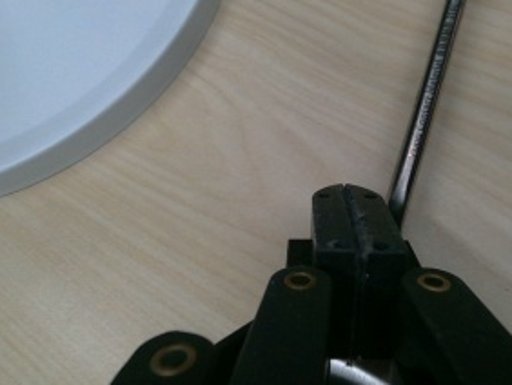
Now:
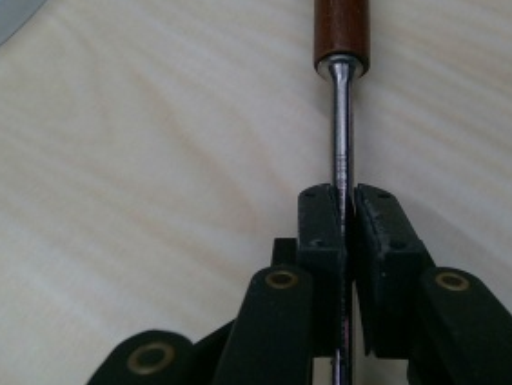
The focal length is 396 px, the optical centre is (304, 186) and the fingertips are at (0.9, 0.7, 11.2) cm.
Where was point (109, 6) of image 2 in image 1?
[250, 63]
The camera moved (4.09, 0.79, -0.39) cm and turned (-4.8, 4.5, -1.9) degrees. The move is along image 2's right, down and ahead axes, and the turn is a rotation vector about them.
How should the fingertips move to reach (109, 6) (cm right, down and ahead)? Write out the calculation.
In image 1: (250, 63)
Lens distortion: small
With the camera's turn undone = (250, 63) rotated by (4.8, -4.5, 1.9) degrees = (221, 21)
Disparity in x = 221 - 109 = 112 px
Pixels from centre = 221 - 304 = -83 px
Depth = (focal length * move right - pixels from centre * move ahead) / disparity = (396 * 4.09 - (-83) * (-0.39)) / 112 = (1619.64 - 32.37) / 112 = 1587.27 / 112 = 14.2 cm
Right of the camera = (x - centre x) * depth / focal length = (109 - 304) * 14.2 / 396 = -7.0 cm
Down from the camera = (y - centre y) * depth / focal length = (6 - 186) * 14.2 / 396 = -6.5 cm
Offset = (right, down, depth) - fingertips = (-7.0, -6.5, 14.2) - (0.9, 0.7, 11.2) = (-7.9, -7.2, 3.0) cm
Between the fingers? no
